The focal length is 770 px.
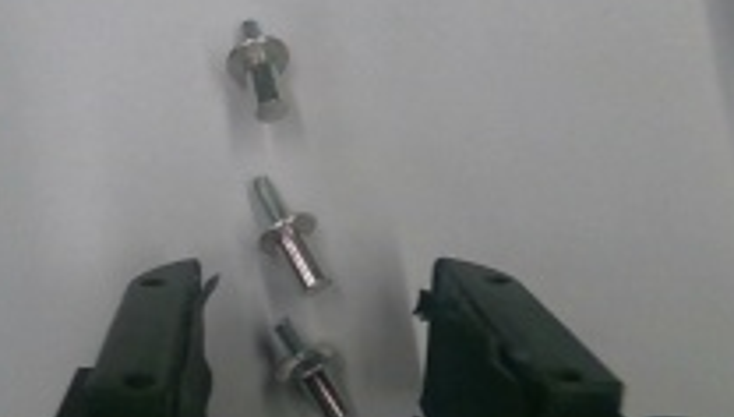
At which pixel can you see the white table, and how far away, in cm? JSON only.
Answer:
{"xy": [541, 61], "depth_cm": 12.3}

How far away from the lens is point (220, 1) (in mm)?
117

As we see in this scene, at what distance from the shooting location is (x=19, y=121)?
4.38 inches

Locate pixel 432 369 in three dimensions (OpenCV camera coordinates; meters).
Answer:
(0.008, 0.020, 0.094)

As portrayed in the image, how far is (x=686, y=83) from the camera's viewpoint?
0.414 feet

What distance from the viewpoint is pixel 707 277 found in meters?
0.124

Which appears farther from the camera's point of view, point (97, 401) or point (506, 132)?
point (506, 132)

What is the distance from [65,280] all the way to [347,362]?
0.044 metres

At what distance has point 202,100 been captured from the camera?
4.54 inches

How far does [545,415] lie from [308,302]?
0.051 meters

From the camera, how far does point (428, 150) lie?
0.120 meters

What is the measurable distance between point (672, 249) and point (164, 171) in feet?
0.255

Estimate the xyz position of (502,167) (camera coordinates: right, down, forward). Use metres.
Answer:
(0.020, -0.006, 0.121)

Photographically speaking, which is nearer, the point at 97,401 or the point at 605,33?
the point at 97,401

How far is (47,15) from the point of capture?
0.113m

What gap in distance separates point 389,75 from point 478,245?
0.029 metres

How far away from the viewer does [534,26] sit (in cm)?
12.3
